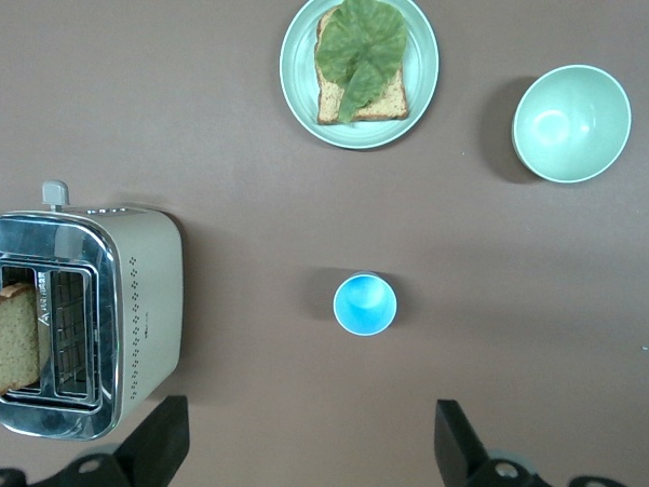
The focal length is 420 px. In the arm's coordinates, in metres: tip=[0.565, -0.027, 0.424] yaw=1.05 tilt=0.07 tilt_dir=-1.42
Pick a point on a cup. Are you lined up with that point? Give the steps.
Cup: at (365, 305)
Going straight down, the gripper lands at: (348, 267)
Gap right in the image ~ 0.023 m
Gap up in the image ~ -0.052 m
Image right, in the arm's axes = (cos(yaw), sin(yaw)) = (cos(1.05), sin(1.05)) = (0.498, 0.867)
Image up, in the arm's axes = (-sin(yaw), cos(yaw)) = (-0.867, 0.498)
Move = gap right * image right + gap up * image up = 0.023 * (0.498, 0.867) + (-0.052) * (-0.867, 0.498) = (0.057, -0.006) m
New position = tip + move = (0.565, -0.027) + (0.057, -0.006) = (0.622, -0.033) m
Distance to move = sqrt(0.057**2 + (-0.006)**2) = 0.057 m
Lined up (within 0.02 m)? 0.057 >= 0.02, so no
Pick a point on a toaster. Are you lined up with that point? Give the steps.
Toaster: at (104, 265)
Going straight down, the gripper lands at: (348, 267)
Gap right in the image ~ -0.243 m
Gap up in the image ~ 0.031 m
Image right, in the arm's axes = (cos(yaw), sin(yaw)) = (cos(1.05), sin(1.05)) = (0.498, 0.867)
Image up, in the arm's axes = (-sin(yaw), cos(yaw)) = (-0.867, 0.498)
Move = gap right * image right + gap up * image up = -0.243 * (0.498, 0.867) + 0.031 * (-0.867, 0.498) = (-0.148, -0.195) m
New position = tip + move = (0.565, -0.027) + (-0.148, -0.195) = (0.417, -0.222) m
Distance to move = sqrt((-0.148)**2 + (-0.195)**2) = 0.245 m
Lined up (within 0.02 m)? 0.245 >= 0.02, so no
